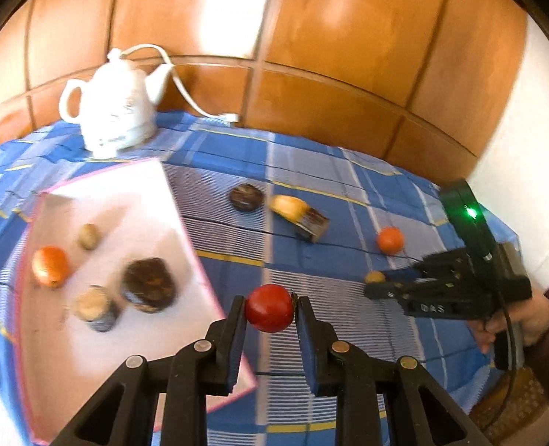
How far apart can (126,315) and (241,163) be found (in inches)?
11.24

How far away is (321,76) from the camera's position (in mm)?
434

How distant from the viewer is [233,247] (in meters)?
0.236

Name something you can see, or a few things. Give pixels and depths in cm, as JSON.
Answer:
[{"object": "pink-rimmed tray", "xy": [182, 299], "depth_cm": 17.6}, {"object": "white kettle", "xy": [114, 103], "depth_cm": 26.6}, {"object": "small tan fruit", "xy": [87, 237], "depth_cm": 17.2}, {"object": "red tomato", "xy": [270, 308], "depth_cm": 10.4}]

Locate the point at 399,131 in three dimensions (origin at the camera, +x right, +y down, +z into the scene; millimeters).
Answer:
(338, -256, 514)

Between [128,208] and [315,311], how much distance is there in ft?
0.797

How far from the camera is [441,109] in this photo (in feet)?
1.459

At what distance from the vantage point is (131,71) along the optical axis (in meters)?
0.269

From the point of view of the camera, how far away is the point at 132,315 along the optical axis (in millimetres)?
152

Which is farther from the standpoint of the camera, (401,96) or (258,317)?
(401,96)

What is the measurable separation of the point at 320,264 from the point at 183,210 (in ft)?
0.567

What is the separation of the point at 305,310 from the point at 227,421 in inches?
4.44

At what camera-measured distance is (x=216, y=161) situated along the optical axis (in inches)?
13.89

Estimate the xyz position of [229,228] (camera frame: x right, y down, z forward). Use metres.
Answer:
(-0.051, 0.006, 0.255)

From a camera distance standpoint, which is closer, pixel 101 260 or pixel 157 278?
pixel 157 278

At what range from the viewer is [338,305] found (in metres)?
0.213

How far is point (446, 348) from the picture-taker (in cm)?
18.9

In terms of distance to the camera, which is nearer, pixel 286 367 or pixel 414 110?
pixel 286 367
